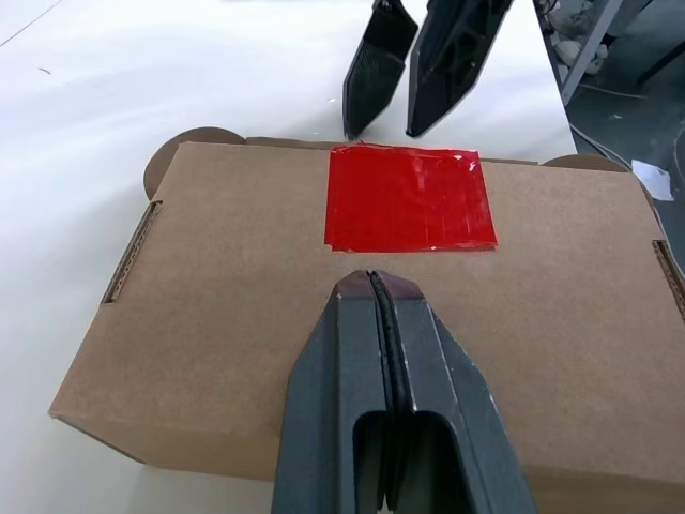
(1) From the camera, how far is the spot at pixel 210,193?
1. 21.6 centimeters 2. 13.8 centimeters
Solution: 2
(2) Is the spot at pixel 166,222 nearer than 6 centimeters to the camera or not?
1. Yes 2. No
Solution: 2
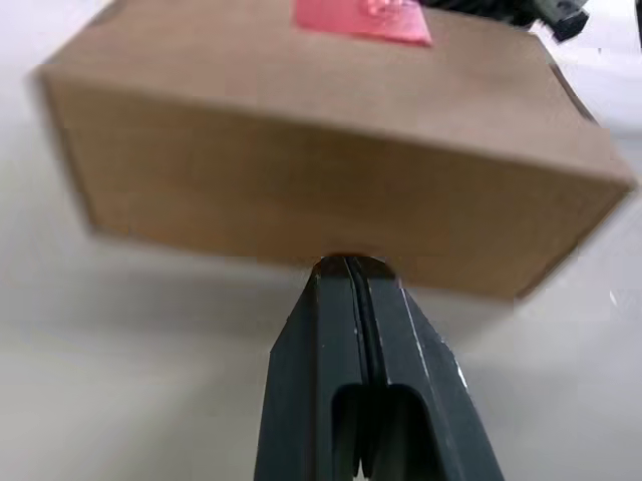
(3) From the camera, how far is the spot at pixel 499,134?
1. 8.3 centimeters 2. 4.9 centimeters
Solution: 1
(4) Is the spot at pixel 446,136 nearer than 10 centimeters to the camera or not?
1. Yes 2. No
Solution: 1
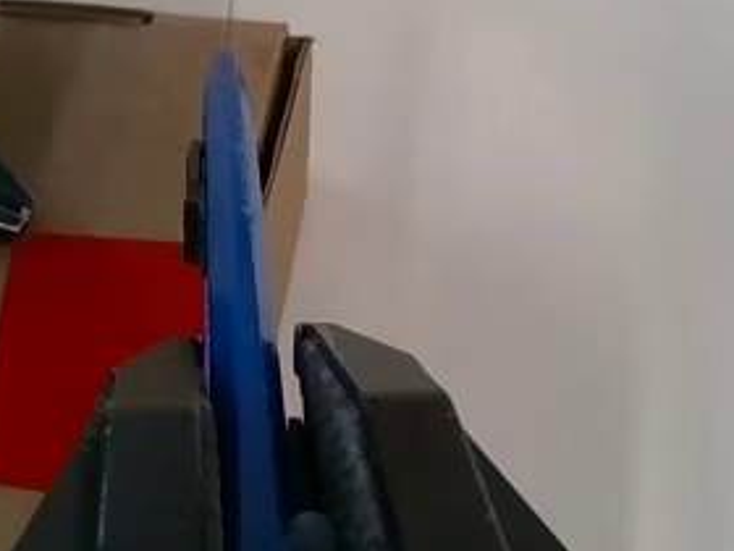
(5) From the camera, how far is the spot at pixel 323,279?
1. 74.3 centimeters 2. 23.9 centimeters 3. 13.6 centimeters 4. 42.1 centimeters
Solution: 2
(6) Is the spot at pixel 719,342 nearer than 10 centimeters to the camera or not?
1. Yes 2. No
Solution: 2
